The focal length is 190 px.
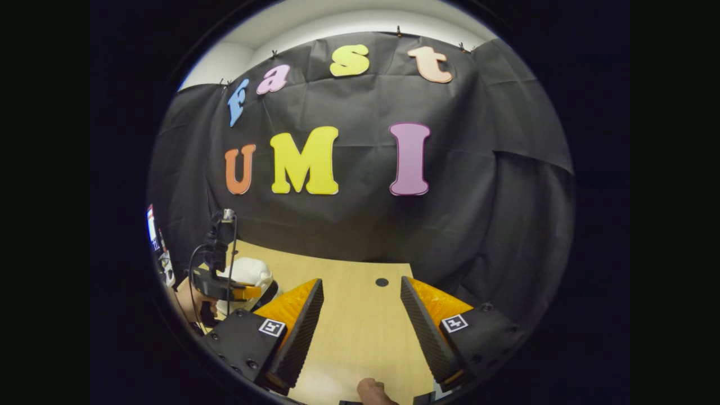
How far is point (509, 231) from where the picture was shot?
63.2cm

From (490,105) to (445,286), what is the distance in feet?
3.576

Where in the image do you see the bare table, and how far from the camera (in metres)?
(355, 338), 0.431 metres

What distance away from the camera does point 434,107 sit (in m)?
0.568

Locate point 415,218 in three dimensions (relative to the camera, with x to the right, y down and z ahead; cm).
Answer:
(23.7, -0.3, 74.8)

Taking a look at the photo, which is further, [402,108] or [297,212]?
[297,212]

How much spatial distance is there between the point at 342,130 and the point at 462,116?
0.523 meters

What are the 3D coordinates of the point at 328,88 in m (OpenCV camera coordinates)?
(-0.130, -0.631, 0.596)

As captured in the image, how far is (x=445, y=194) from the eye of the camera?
2.317 ft

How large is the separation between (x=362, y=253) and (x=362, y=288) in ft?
0.697

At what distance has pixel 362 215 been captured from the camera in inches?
29.83

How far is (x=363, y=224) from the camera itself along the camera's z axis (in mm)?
779

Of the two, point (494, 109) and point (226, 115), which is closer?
point (494, 109)

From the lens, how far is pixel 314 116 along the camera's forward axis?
643 millimetres

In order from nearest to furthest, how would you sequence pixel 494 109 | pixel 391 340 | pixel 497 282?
pixel 391 340
pixel 494 109
pixel 497 282

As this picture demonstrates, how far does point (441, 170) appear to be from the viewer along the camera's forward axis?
2.211ft

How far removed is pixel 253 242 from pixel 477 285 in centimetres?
130.2

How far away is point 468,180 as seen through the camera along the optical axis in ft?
2.218
